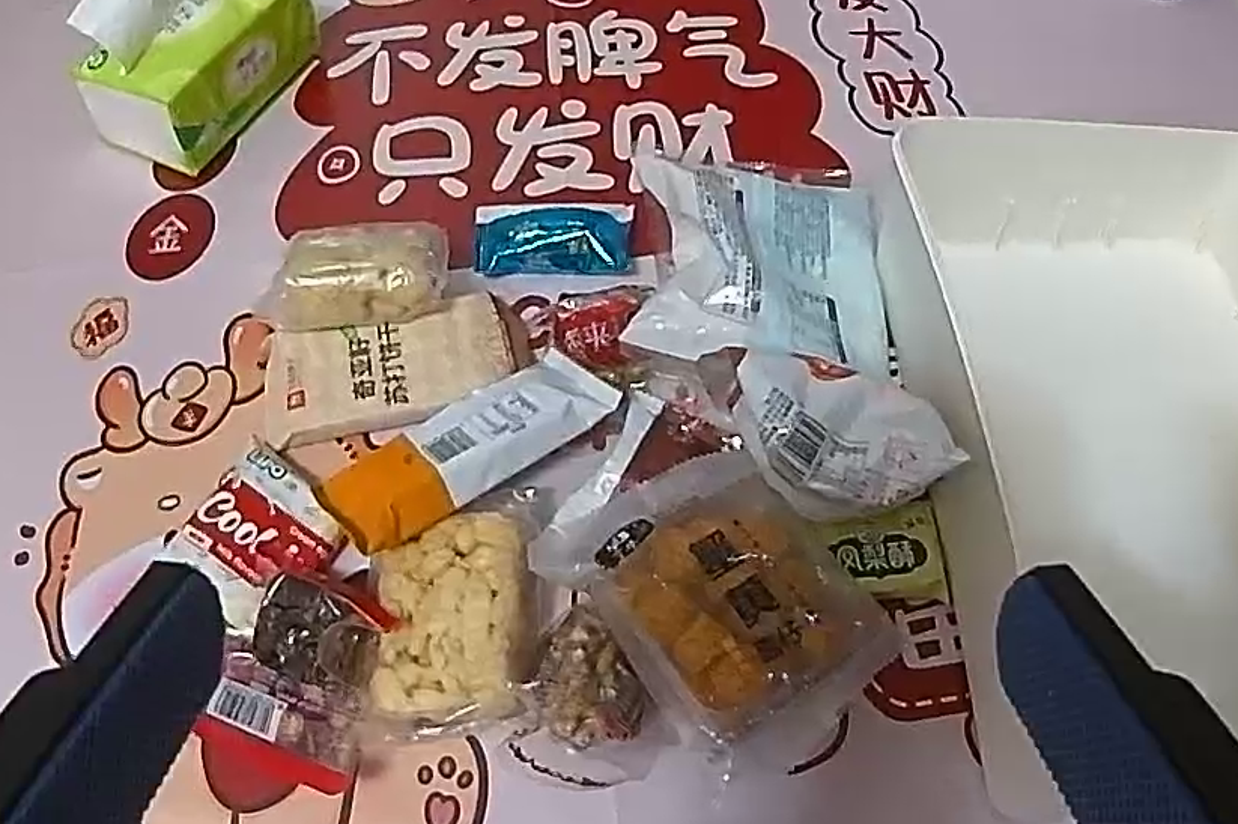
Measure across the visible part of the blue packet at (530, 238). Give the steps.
True size ≈ 7.9 cm
Opposite edges: (474, 240), (630, 237)
Size in pixels = √((630 − 474)² + (240 − 237)²) = 156 px
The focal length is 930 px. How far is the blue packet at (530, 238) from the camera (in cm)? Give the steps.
Distance = focal length × true size ÷ size in pixels = 930 × 7.9 ÷ 156 = 47.1 cm
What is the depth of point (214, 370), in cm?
43.2
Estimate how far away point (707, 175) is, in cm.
45.9
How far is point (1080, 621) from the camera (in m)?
0.097
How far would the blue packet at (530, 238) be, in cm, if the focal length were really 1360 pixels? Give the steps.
Distance = focal length × true size ÷ size in pixels = 1360 × 7.9 ÷ 156 = 68.9 cm
